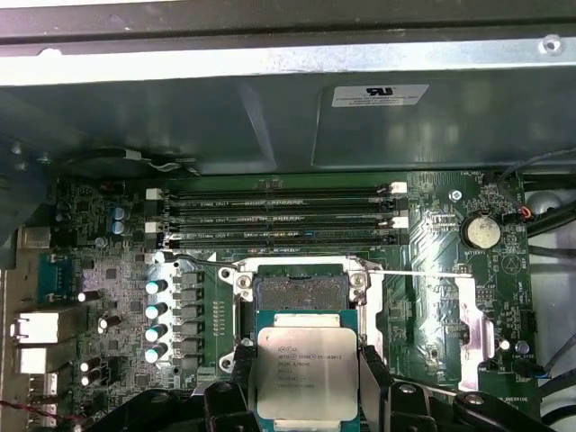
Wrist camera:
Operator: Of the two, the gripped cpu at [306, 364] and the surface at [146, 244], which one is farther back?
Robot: surface at [146, 244]
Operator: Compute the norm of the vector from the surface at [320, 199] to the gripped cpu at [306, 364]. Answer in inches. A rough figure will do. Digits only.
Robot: 4
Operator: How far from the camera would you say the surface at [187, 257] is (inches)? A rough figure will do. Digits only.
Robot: 9
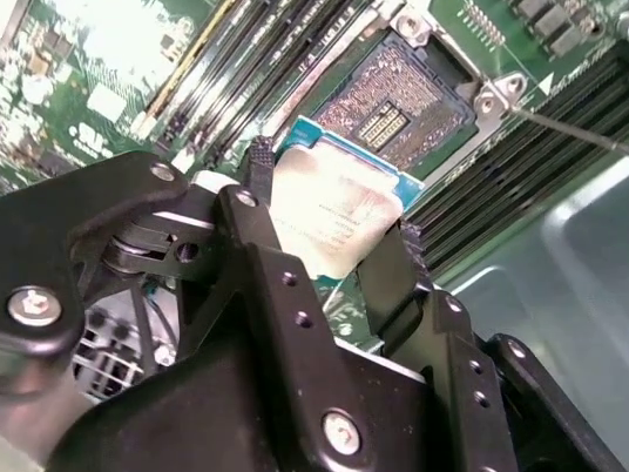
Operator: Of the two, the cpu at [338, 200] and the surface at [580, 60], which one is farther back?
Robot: surface at [580, 60]
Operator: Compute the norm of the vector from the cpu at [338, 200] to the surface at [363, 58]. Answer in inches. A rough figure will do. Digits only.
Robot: 3
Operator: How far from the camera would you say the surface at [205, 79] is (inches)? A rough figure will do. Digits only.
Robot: 7
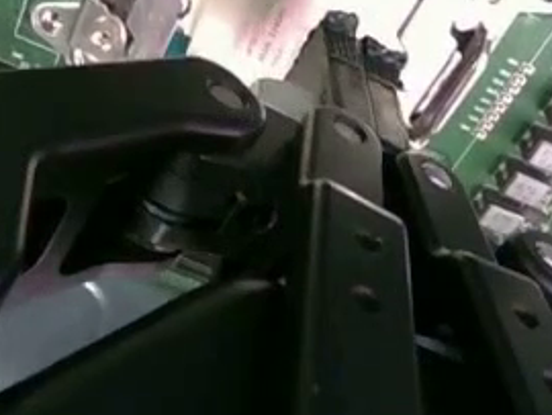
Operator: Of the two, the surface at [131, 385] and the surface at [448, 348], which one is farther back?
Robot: surface at [448, 348]
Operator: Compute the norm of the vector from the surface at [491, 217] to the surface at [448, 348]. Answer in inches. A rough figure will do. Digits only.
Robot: 4
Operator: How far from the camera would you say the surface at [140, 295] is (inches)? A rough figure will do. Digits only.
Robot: 9
